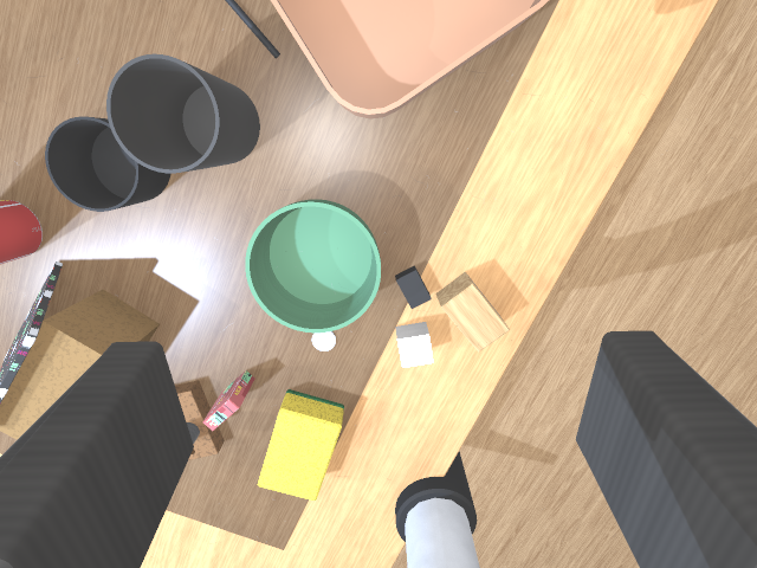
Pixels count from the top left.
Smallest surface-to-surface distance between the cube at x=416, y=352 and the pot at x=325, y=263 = 1.8 in
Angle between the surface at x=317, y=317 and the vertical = 5°
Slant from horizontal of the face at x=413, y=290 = 0°
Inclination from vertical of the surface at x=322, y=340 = 90°
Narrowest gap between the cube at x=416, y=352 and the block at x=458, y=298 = 1.0 in
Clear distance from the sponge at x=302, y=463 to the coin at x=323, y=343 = 2.1 in
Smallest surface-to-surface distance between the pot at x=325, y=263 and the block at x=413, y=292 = 0.8 in
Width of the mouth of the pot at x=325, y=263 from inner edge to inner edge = 4.1 in
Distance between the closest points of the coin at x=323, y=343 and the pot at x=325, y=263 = 1.0 in
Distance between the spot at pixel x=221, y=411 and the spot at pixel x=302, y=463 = 3.9 in
